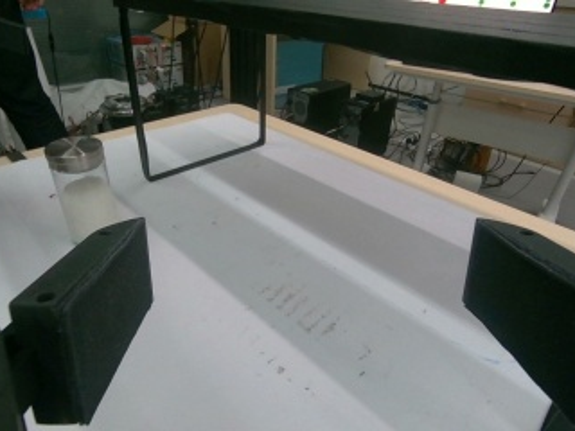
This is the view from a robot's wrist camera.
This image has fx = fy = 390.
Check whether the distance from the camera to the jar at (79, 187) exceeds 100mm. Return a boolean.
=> true
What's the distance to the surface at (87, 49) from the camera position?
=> 2564mm
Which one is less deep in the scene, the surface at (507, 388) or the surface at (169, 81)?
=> the surface at (507, 388)
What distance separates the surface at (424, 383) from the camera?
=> 251mm
